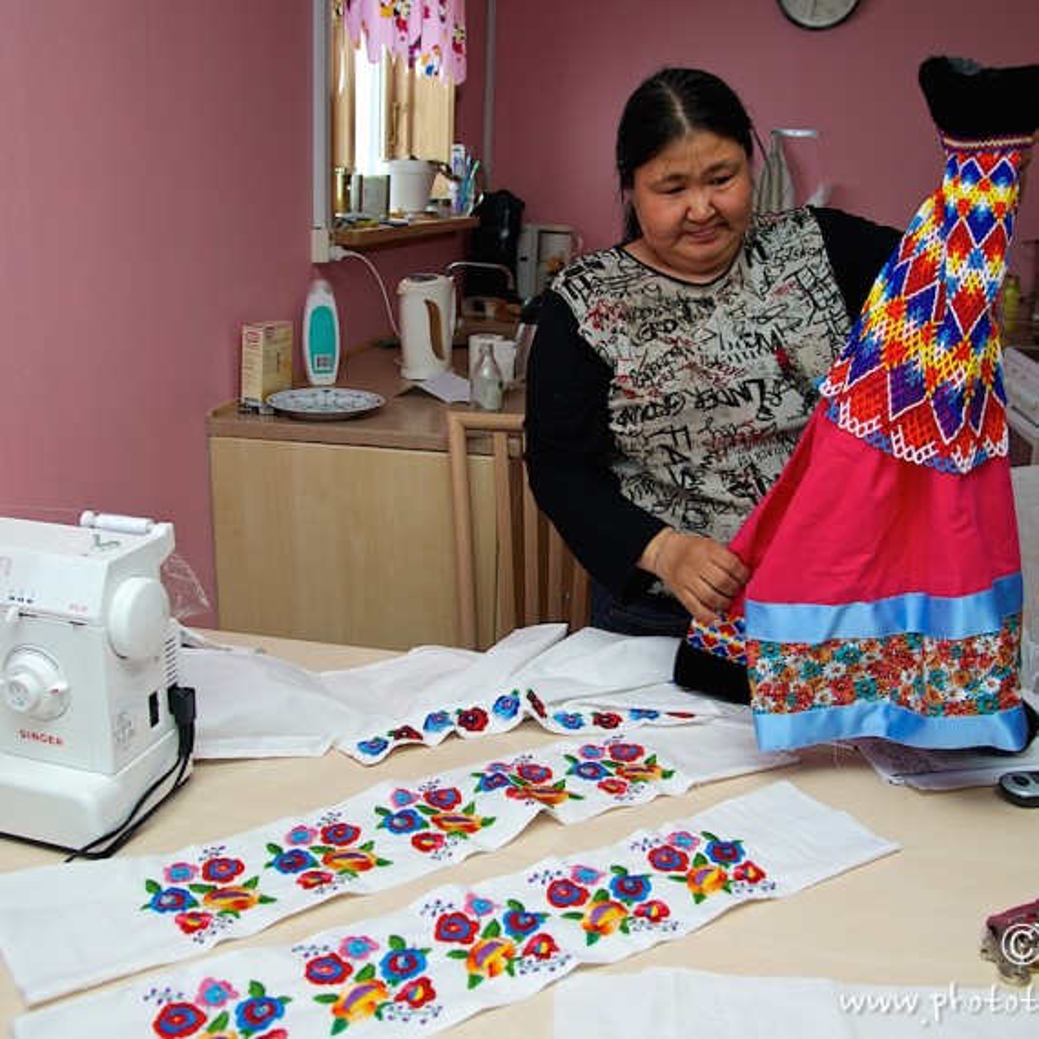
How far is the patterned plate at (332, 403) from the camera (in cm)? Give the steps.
Endpoints: (265, 403), (384, 403)
True span: about 23.1 cm
Apparent span = 384 - 265 = 119 px
Focal length: about 1150 px
Distance from the camera = focal length * true span / apparent span = 1150 * 23.1 / 119 = 223.2 cm
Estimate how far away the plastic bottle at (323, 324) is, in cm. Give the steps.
Endpoints: (320, 276), (320, 386)
True span: about 23.6 cm
Apparent span = 386 - 276 = 110 px
Distance from the camera = focal length * true span / apparent span = 1150 * 23.6 / 110 = 246.7 cm
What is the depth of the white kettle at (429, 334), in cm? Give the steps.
Endpoints: (426, 273), (426, 380)
True span: about 24.2 cm
Apparent span = 380 - 273 = 107 px
Distance from the camera = focal length * true span / apparent span = 1150 * 24.2 / 107 = 260.1 cm
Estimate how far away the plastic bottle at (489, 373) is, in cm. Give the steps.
Endpoints: (487, 343), (487, 411)
True span: about 13.9 cm
Apparent span = 411 - 343 = 68 px
Distance from the camera = focal length * true span / apparent span = 1150 * 13.9 / 68 = 235.1 cm
